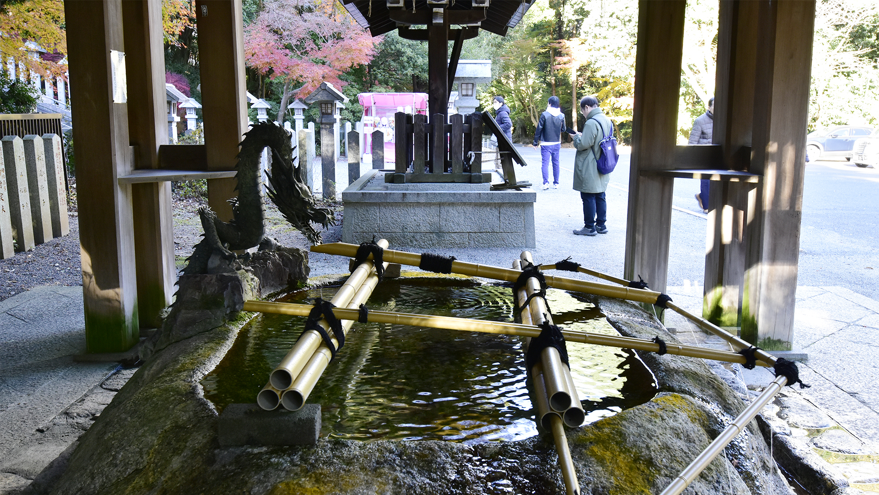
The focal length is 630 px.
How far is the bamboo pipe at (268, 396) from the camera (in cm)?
154.0
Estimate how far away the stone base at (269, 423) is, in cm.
153.2
